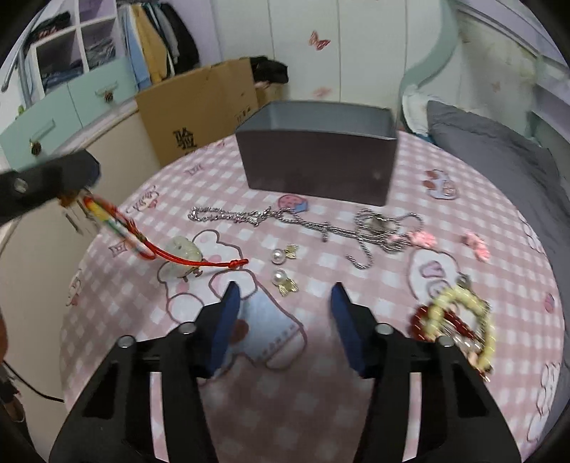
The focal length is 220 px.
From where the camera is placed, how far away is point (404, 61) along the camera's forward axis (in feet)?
2.785

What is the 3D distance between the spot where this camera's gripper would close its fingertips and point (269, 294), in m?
0.019

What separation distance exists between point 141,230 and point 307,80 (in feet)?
4.376

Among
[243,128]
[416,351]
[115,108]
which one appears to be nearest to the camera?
[416,351]

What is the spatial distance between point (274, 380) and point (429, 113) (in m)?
1.280

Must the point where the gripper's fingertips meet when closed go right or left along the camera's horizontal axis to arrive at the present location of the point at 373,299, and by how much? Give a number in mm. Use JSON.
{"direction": "right", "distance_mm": 58}

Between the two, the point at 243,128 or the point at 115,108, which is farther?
the point at 115,108

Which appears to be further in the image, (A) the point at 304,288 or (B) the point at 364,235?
(B) the point at 364,235

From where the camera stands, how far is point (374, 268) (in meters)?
0.147

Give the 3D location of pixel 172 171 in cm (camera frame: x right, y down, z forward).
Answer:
(-15.9, -8.6, 27.9)

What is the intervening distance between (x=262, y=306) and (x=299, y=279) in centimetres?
3.2

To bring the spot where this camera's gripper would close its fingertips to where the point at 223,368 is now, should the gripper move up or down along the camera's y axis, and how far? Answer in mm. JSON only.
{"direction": "down", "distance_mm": 46}

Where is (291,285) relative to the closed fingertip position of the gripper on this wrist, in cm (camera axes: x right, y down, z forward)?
(0.4, 0.0, 1.7)

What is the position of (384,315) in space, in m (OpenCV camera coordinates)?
(0.064, 0.053, 0.123)

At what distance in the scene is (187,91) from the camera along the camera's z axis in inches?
24.51

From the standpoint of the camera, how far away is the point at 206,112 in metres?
0.691

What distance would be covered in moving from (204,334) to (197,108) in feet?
2.740

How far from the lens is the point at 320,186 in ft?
0.642

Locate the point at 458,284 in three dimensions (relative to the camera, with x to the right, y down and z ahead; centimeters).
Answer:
(13.2, 4.0, 12.5)

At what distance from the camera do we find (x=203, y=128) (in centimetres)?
74.8

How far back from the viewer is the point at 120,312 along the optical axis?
138mm

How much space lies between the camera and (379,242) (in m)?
0.161

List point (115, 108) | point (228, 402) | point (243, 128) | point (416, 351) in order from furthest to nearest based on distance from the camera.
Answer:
point (115, 108) → point (243, 128) → point (228, 402) → point (416, 351)

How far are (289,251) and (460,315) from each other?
0.457ft

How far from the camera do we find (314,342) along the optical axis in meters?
0.119

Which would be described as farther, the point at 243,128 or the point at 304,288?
the point at 243,128

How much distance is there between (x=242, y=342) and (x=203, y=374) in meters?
0.064
